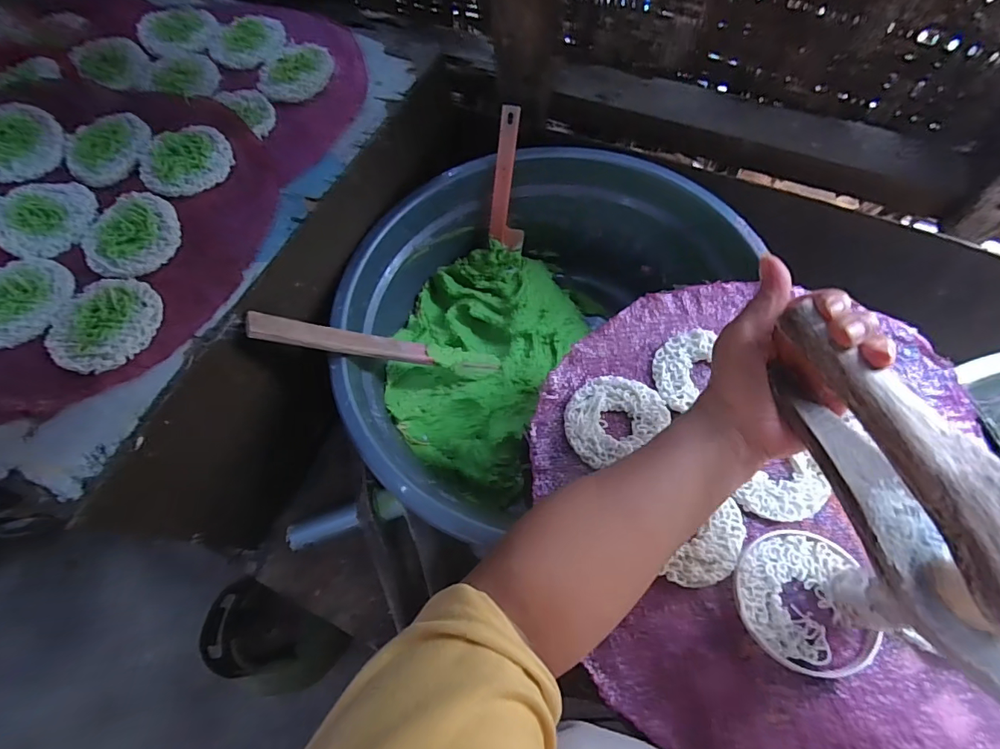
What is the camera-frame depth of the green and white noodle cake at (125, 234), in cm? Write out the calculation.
Opposite edges: (81, 240), (181, 240)
Physical span parallel to the image plane ≈ 8.2 cm
Apparent span = 181 - 81 = 100 px
Focal length ≈ 470 px
Distance from the camera = focal length × physical span / apparent span = 470 × 8.2 / 100 = 38.5 cm
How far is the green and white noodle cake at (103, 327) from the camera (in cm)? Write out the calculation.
Opposite edges: (49, 328), (159, 328)
Physical span parallel to the image plane ≈ 8.3 cm
Apparent span = 159 - 49 = 110 px
Distance from the camera = focal length × physical span / apparent span = 470 × 8.3 / 110 = 35.5 cm
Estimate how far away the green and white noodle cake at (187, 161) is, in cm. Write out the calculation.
Opposite edges: (140, 161), (235, 162)
Physical span parallel to the image plane ≈ 8.4 cm
Apparent span = √((235 - 140)² + (162 - 161)²) = 95 px
Distance from the camera = focal length × physical span / apparent span = 470 × 8.4 / 95 = 41.6 cm
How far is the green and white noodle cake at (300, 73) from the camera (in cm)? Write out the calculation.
Opposite edges: (258, 72), (334, 72)
Physical span parallel to the image plane ≈ 7.5 cm
Apparent span = 334 - 258 = 76 px
Distance from the camera = focal length × physical span / apparent span = 470 × 7.5 / 76 = 46.4 cm
